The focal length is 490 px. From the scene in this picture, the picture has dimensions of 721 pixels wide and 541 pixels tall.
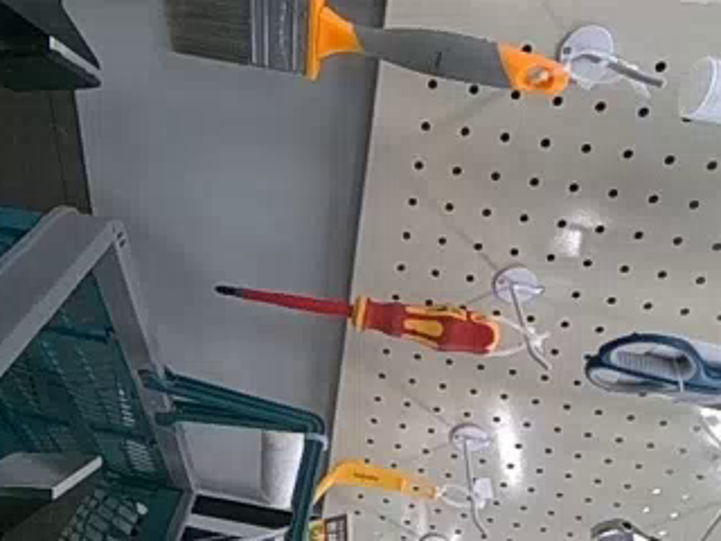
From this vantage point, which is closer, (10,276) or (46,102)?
(10,276)

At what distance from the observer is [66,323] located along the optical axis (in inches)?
11.20

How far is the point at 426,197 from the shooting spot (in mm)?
386

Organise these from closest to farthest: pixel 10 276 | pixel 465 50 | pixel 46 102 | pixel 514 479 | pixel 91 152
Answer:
1. pixel 10 276
2. pixel 465 50
3. pixel 46 102
4. pixel 91 152
5. pixel 514 479

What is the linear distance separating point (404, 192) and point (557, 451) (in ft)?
1.000

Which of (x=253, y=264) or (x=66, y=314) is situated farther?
(x=253, y=264)

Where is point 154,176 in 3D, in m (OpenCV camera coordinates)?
(-0.188, -0.085, 0.438)

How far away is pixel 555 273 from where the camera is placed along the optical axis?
1.319ft

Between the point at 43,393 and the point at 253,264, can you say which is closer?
the point at 43,393

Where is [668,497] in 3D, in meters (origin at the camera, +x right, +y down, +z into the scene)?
(0.308, 0.228, 0.496)

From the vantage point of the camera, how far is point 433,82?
352 mm

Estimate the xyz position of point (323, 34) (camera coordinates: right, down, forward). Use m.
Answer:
(-0.020, -0.128, 0.266)

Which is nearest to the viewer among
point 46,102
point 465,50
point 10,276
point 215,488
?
point 10,276

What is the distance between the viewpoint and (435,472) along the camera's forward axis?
20.35 inches

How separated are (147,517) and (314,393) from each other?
19.6 cm

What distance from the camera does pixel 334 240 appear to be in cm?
44.4

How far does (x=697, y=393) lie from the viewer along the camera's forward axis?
34.2cm

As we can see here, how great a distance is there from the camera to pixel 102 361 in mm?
305

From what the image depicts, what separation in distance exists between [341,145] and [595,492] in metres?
0.430

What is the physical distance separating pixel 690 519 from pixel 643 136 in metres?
0.408

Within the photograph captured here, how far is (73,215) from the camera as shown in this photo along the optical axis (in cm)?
22.0

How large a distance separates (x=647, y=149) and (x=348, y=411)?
1.128 ft

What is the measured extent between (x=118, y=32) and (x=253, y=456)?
46.5cm
